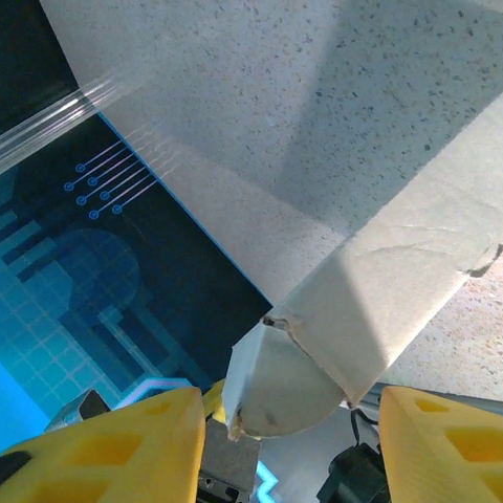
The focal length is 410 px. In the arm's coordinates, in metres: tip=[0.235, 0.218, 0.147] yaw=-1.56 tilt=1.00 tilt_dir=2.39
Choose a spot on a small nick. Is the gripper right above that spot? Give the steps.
Small nick: pixel (483, 261)
Where the gripper would land: (336, 363)
Gap right in the image ≈ 0.008 m
Gap up in the image ≈ 0.002 m
Image right, in the arm's axes = (cos(yaw), sin(yaw)) = (cos(-1.56), sin(-1.56)) = (0.011, -1.000)
Image up, in the arm's axes = (-sin(yaw), cos(yaw)) = (1.000, 0.011)
Move = gap right · image right + gap up · image up = 0.008 · (0.011, -1.000) + 0.002 · (1.000, 0.011) = (0.002, -0.008) m
Goal = tip + move = (0.235, 0.218) + (0.002, -0.008) = (0.237, 0.210) m
Distance to move = √(0.002² + (-0.008)²) = 0.008 m
Lined up (within 0.02 m)? 0.008 < 0.02, so yes
